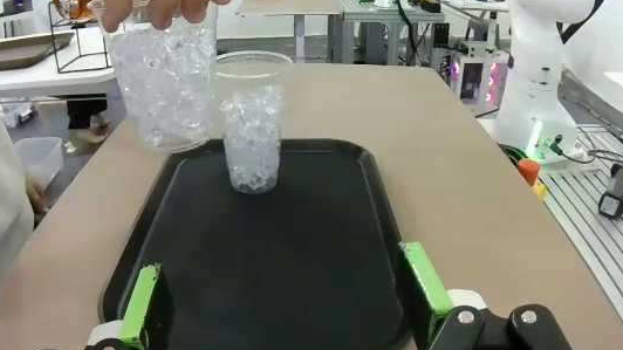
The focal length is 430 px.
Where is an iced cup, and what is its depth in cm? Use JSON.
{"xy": [240, 104], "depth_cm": 43.1}
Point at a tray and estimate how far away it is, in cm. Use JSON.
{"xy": [281, 274], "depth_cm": 37.0}
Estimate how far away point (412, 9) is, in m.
2.287
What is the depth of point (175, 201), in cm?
47.3
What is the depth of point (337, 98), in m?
0.735
